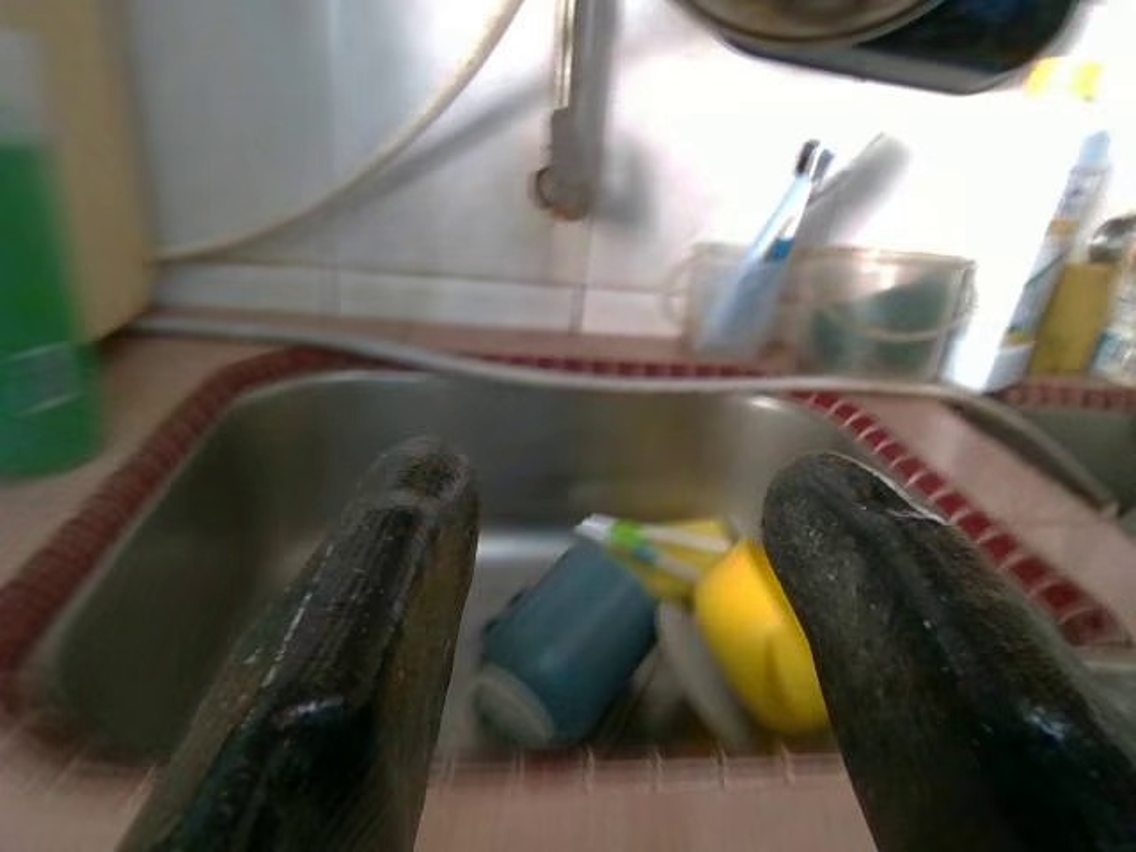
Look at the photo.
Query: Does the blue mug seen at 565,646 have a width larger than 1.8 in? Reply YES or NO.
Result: YES
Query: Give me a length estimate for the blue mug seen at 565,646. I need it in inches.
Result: 4.5 in
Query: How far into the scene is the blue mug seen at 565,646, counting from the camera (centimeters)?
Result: 40.0 cm
